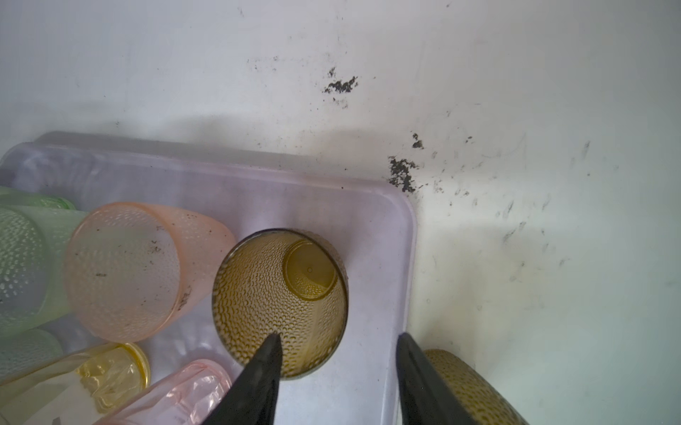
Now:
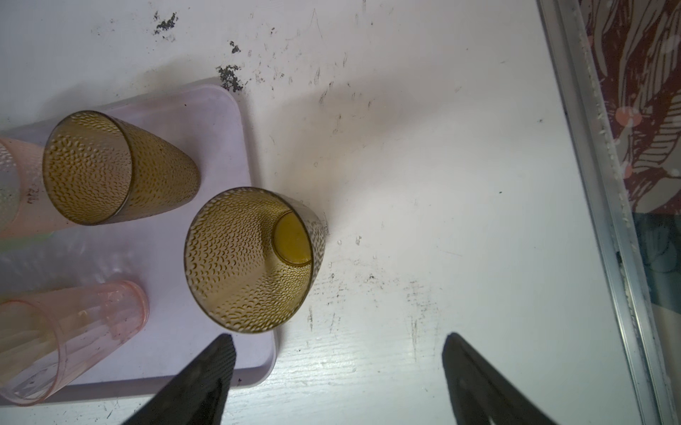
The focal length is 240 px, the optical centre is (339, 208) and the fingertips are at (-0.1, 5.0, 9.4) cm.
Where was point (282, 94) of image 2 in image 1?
[461, 214]
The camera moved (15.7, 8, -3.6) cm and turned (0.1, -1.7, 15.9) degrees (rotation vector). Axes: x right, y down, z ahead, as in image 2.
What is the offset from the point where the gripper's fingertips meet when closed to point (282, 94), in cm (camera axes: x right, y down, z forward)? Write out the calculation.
Same point in image 1: (461, 214)
Lens distortion: small
With the camera's turn undone = (461, 214) rotated by (-0.1, 1.7, -15.9) degrees = (467, 179)
Parallax in x = 467 − 282 = 185 px
Pixels from centre = 467 − 339 = 128 px
Depth = (focal length × move right − pixels from centre × move ahead) ÷ parallax = (240 × 15.7 − 128 × (-3.6)) ÷ 185 = (3768 − (-460.8)) ÷ 185 = 4228.8 ÷ 185 = 22.9 cm
Right of the camera ≈ -5.5 cm
Down from the camera ≈ -10.2 cm
Offset = (right, down, depth) − fingertips = (-5.5, -10.2, 22.9) − (-0.1, 5.0, 9.4) = (-5.4, -15.2, 13.5) cm
Between the fingers? no
